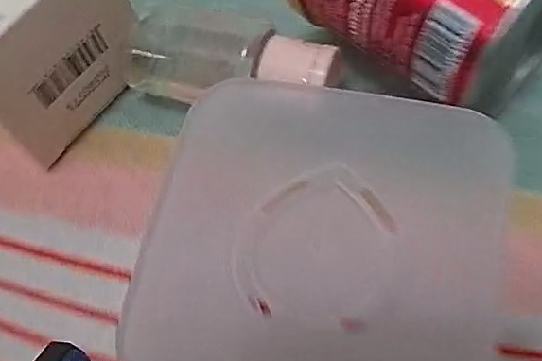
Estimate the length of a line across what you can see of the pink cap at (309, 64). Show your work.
True size ~ 2.1 cm
Endpoints: (261, 55), (340, 70)
Apparent size = sqrt((340 - 261)**2 + (70 - 55)**2) = 80 px
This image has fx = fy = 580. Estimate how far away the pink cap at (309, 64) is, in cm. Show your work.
Distance = focal length * true size / apparent size = 580 * 2.1 / 80 = 15.2 cm
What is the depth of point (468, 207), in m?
0.12
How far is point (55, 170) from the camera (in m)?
0.17
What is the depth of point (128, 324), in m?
0.12
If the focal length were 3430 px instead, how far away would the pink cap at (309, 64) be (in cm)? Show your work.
Distance = focal length * true size / apparent size = 3430 * 2.1 / 80 = 90.0 cm
